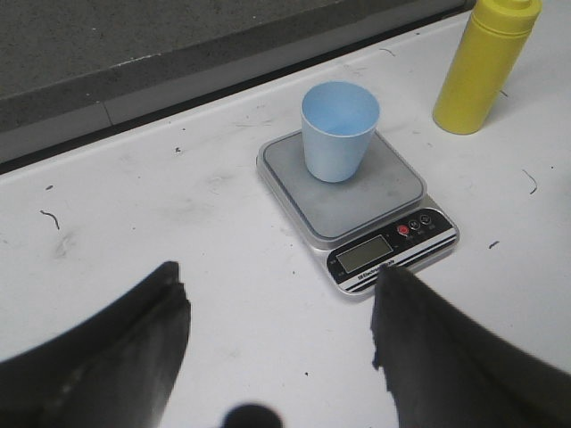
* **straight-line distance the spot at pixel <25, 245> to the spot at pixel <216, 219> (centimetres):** 19.3
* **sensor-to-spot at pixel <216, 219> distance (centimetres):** 47.4
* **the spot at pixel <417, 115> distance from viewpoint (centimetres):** 58.1
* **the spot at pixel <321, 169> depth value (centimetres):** 44.0
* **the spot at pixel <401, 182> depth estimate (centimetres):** 46.4
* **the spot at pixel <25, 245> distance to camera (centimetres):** 45.0
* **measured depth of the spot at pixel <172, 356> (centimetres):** 10.5
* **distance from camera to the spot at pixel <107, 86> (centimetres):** 48.8
